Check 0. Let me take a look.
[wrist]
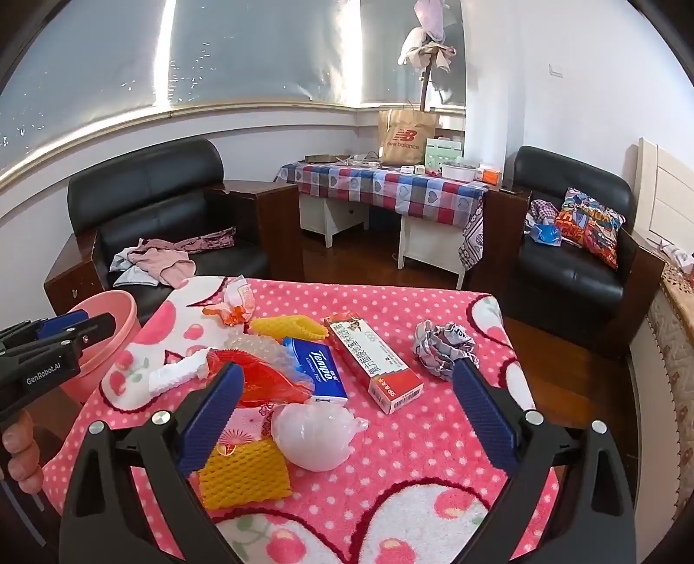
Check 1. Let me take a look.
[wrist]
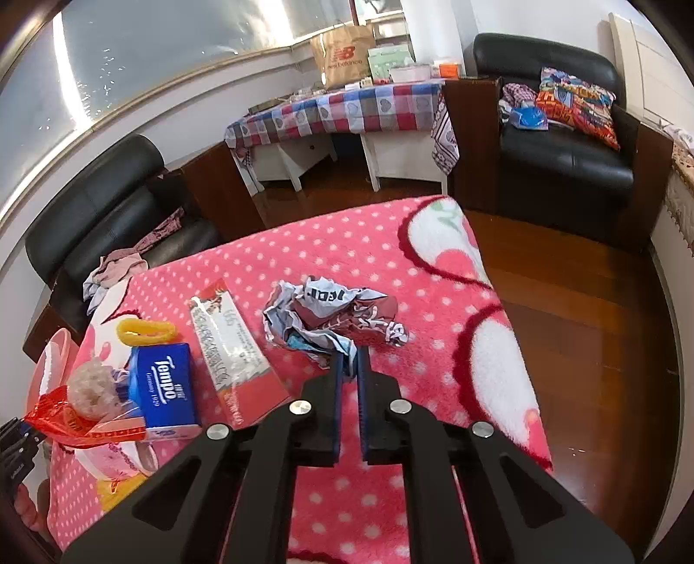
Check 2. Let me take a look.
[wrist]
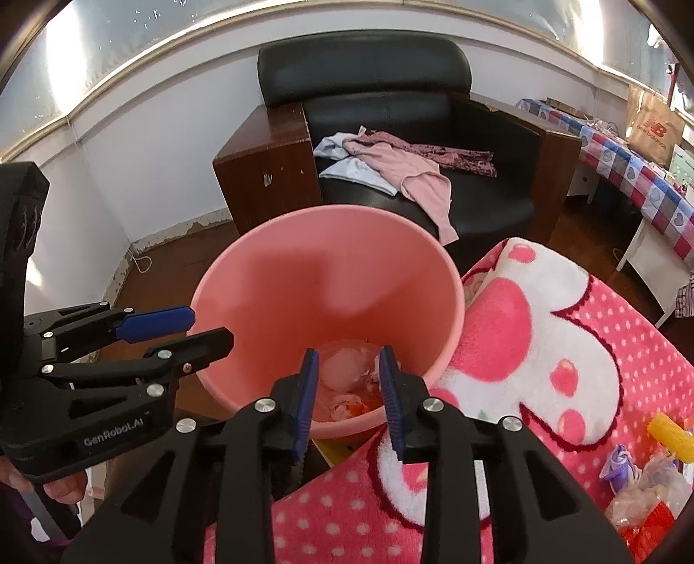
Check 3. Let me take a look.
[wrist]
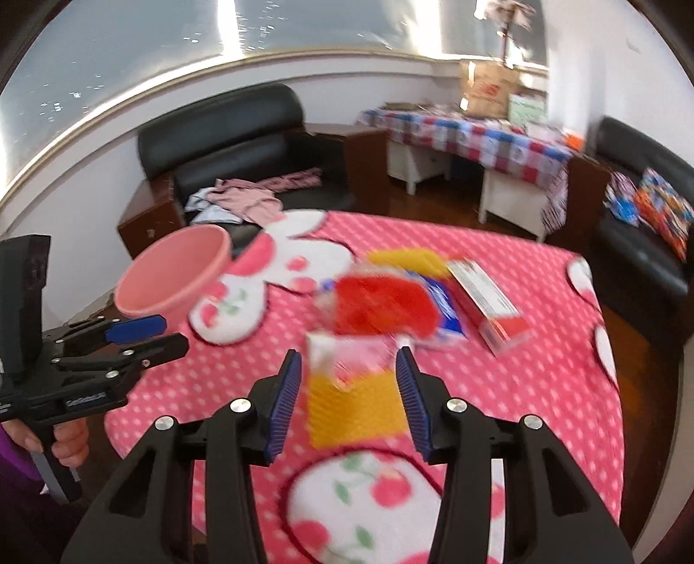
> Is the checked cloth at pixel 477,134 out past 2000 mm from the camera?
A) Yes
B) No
B
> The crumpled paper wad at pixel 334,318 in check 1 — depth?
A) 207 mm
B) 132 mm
B
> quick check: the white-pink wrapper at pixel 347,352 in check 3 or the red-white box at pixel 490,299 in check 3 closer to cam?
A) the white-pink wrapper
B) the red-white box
A
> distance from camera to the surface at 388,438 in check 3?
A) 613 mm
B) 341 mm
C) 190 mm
C
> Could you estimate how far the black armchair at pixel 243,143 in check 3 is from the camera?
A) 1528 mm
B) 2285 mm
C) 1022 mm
C
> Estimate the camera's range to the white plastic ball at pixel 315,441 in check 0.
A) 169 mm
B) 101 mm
A
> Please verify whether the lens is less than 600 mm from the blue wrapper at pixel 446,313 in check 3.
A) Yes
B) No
A
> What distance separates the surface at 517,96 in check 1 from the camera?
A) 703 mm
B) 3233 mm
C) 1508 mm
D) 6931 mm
A
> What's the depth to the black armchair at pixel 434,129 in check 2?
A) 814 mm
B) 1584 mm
A
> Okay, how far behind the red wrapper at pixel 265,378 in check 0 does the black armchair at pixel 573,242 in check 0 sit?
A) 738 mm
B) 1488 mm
A
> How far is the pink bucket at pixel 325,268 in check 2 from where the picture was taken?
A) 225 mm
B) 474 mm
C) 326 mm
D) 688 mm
C
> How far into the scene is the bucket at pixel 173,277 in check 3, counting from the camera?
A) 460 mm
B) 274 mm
A
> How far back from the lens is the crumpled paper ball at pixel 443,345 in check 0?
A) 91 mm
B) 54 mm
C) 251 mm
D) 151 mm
C
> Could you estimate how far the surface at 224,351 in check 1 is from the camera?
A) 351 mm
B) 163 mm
B
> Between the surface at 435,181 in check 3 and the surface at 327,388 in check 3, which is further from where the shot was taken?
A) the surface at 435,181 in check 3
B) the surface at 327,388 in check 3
A
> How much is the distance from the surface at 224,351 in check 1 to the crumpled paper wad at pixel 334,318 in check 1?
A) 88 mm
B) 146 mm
A
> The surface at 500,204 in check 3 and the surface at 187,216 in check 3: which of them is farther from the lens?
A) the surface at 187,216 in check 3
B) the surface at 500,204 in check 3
B
